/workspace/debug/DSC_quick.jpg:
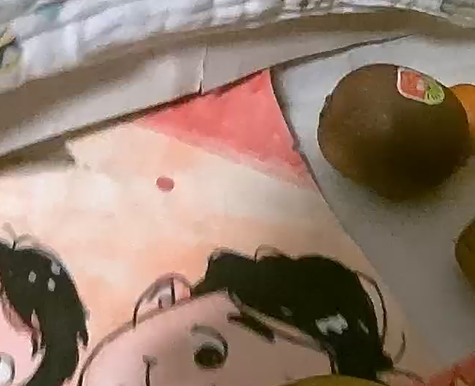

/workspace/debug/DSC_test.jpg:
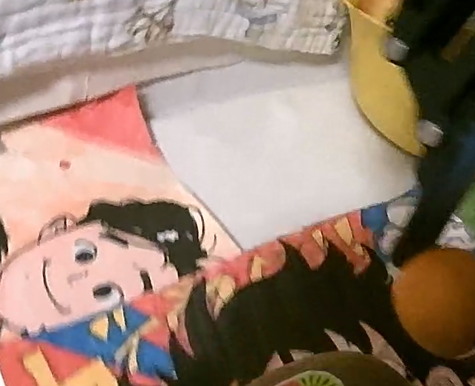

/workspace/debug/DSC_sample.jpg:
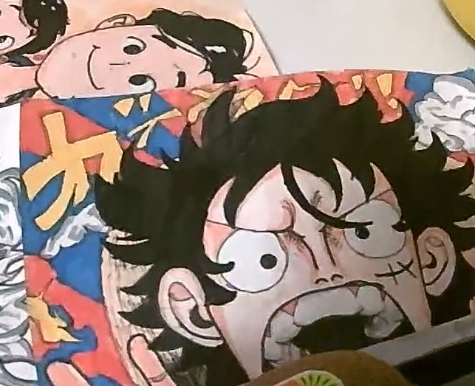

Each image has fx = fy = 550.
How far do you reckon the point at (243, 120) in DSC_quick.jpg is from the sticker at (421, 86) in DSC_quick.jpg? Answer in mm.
Approximately 77 mm

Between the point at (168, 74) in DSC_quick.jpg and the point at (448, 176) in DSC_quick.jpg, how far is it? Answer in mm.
Approximately 124 mm

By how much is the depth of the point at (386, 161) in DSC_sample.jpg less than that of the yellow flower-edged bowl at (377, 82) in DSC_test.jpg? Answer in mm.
79 mm

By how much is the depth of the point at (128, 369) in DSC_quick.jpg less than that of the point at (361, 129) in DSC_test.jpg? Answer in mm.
210 mm

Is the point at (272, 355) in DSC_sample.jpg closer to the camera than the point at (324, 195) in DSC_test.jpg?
Yes

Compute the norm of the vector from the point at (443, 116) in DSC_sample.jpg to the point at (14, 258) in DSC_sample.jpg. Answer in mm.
Approximately 234 mm

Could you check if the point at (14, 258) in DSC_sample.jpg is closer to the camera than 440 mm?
Yes

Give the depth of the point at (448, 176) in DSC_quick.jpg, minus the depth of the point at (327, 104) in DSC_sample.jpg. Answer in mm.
-59 mm

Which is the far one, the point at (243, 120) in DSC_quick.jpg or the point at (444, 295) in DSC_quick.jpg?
The point at (243, 120) in DSC_quick.jpg

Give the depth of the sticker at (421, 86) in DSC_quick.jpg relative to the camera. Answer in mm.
Approximately 213 mm

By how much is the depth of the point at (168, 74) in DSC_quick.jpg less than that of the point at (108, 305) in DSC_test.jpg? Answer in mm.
47 mm

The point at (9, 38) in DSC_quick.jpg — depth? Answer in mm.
Approximately 155 mm

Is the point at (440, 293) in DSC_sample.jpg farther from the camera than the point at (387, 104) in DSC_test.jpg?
No

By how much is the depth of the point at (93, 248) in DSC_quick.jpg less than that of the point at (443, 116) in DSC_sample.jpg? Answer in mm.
83 mm

